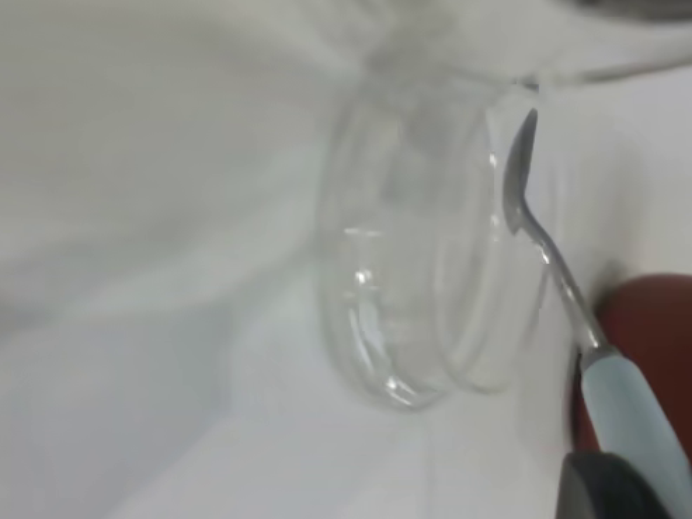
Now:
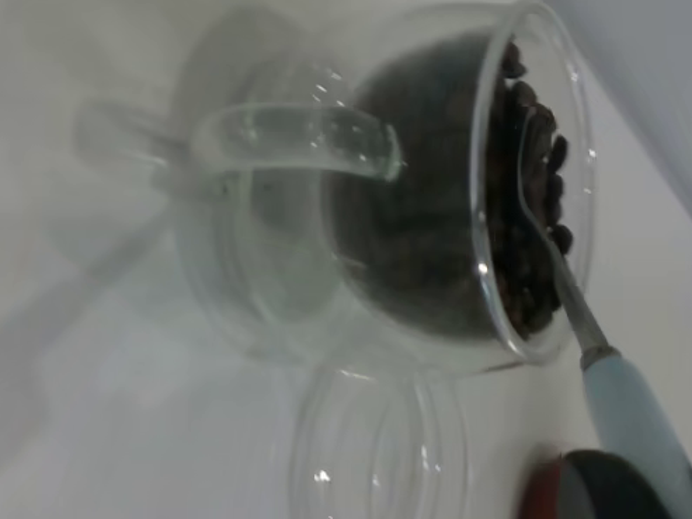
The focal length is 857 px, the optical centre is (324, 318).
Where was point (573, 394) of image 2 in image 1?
[655, 208]
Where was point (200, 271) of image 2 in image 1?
out of view
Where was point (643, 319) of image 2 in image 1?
out of view
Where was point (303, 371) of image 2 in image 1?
[352, 53]
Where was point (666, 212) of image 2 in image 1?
out of view
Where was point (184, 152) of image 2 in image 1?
out of view
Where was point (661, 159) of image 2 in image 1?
out of view
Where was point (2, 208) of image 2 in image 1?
out of view
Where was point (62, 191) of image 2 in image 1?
out of view
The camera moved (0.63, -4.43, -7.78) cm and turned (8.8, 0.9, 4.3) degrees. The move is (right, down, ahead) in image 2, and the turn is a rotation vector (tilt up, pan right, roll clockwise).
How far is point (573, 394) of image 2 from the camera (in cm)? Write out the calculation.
Match in image 1: (655, 208)
Lens distortion: small
Without the rotation = (655, 208) rotated by (-8.8, -0.9, -4.3) degrees = (632, 317)
Disparity in y = 317 − 394 = -77 px
Pixels from centre = 317 − 318 = -1 px
Depth = (focal length × move down − pixels from centre × move ahead) / disparity = (857 × (-4.43) − (-1) × (-7.78)) / (-77) = (-3796.51 − 7.78) / (-77) = -3804.29 / (-77) = 49.4 cm
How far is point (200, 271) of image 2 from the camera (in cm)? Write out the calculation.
Match in image 1: out of view, so can't triangulate
Depth ≈ 22.6 cm
